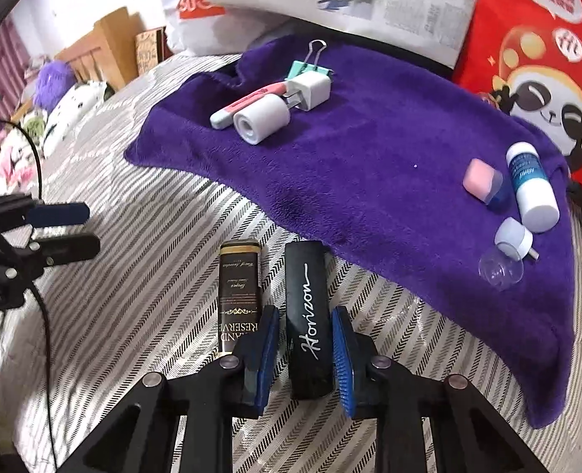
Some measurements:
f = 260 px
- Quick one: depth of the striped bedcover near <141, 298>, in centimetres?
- 13.1 centimetres.
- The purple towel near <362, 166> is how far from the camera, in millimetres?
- 165 millimetres.
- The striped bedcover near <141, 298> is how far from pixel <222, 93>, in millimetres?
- 183 millimetres.
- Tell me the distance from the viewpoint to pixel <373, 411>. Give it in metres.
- 0.061 metres.
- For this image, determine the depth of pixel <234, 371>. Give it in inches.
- 2.8 inches.
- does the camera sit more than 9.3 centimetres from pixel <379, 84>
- Yes.
